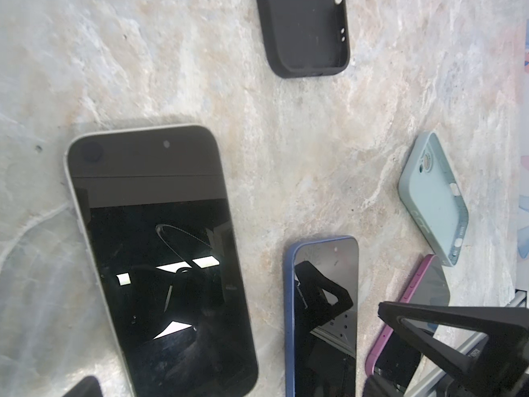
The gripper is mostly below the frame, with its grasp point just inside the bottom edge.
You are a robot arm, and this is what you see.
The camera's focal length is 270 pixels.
How far does the arm still need to advance before the fingertips are even with the black phone case at pixel 304,23? Give it in cm. Reply in plain English. Answer: Along the gripper's pointing direction, the black phone case at pixel 304,23 lies ahead of the fingertips by 15.8 centimeters.
Is the mint-green phone case at pixel 429,192 left or right of the gripper, and by how much? Give it in cm. Reply in plain English. Answer: Lining my fingers up with the mint-green phone case at pixel 429,192 takes a sideways move of 21.7 centimeters right.
Need the left-right offset of the black phone case at pixel 304,23 wrt the fingertips. Give it in cm. Reply in plain English. Answer: For the fingers to line up with the black phone case at pixel 304,23, the hand should shift 5.2 centimeters right.
depth from camera for the mint-green phone case at pixel 429,192
Give it in cm. Reply in plain English. Answer: Along the camera's viewing axis, the mint-green phone case at pixel 429,192 is 28.9 centimeters out.
